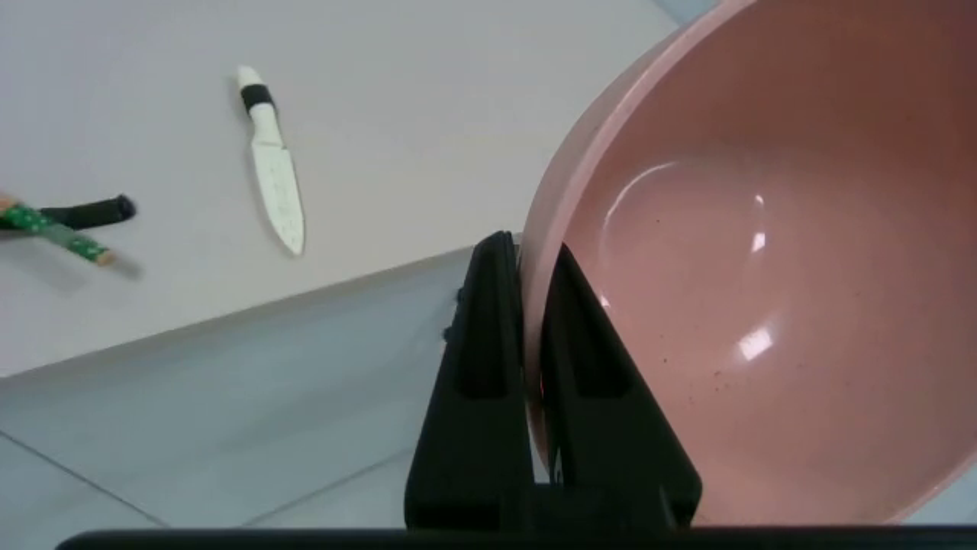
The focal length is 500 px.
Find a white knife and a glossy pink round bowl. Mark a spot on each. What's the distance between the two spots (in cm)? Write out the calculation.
White knife: at (272, 159), depth ≈ 37.9 cm
Glossy pink round bowl: at (754, 200), depth ≈ 15.7 cm
Offset across the image ≈ 25.9 cm
Depth offset = 37.9 - 15.7 = 22.2 cm
Total distance = sqrt(offset across the image^2 + depth offset^2) = sqrt(25.9^2 + 22.2^2) = 34.1 cm
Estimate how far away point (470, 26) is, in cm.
61.6
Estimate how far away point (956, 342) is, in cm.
14.1
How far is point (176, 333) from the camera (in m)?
0.293
